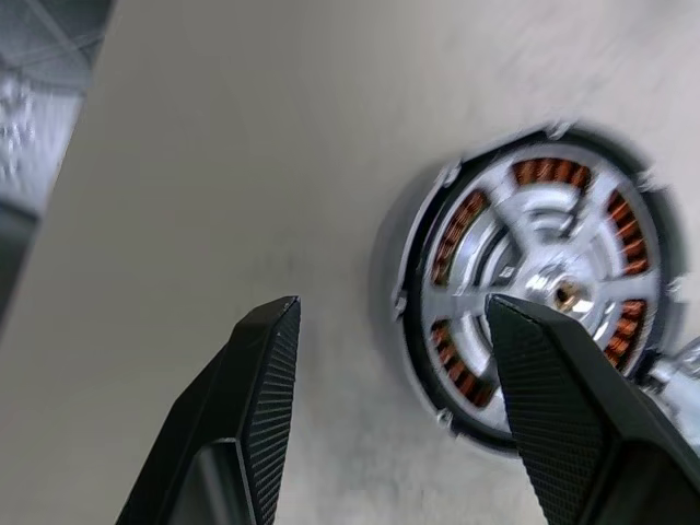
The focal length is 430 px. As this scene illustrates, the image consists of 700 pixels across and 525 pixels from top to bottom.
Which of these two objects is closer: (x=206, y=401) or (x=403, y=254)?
(x=206, y=401)

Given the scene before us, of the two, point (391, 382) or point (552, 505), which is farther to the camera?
point (391, 382)

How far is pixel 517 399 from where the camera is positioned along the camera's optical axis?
0.086 meters

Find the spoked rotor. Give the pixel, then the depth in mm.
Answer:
[547, 287], 125 mm

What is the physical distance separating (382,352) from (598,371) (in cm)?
6.7

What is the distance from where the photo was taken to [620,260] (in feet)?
0.421

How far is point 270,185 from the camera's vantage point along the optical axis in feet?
0.392

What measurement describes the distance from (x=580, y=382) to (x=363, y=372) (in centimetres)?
6.9

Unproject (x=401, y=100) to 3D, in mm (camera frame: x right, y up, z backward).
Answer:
(16, 47, -124)

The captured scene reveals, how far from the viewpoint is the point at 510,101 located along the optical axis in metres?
0.132

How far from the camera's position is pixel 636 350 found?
0.421 ft

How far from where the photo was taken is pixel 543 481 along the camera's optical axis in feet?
0.247

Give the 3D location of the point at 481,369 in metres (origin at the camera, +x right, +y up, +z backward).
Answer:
(0.039, -0.031, -0.125)

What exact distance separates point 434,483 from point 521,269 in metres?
0.070

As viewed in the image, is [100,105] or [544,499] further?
[100,105]

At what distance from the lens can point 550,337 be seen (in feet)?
0.240

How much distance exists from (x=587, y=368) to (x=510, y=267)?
61mm

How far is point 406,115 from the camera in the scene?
125 mm
